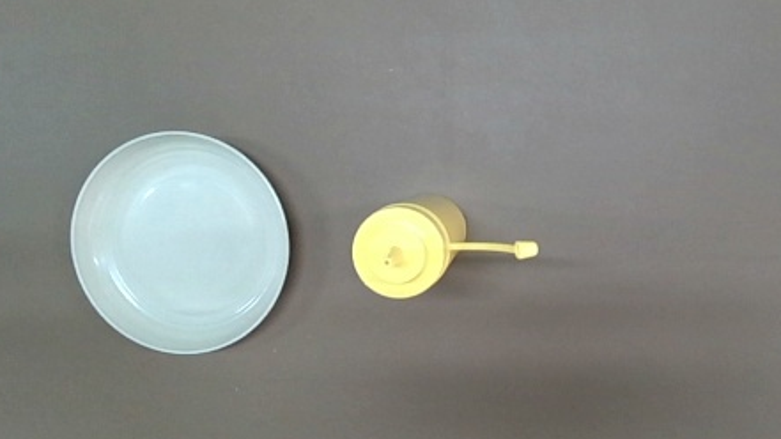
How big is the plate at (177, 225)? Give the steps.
Real span ≈ 20.0 cm
Edges: (180, 131), (180, 353)
Apparent span = 353 - 131 = 222 px
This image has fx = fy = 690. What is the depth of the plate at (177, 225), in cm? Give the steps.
Distance from the camera = focal length · real span / apparent span = 690 · 20.0 / 222 = 62.2 cm
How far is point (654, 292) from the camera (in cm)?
61.3
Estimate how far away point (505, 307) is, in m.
0.62
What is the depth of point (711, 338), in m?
0.61
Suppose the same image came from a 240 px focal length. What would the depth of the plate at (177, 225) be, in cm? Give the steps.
Distance from the camera = focal length · real span / apparent span = 240 · 20.0 / 222 = 21.6 cm
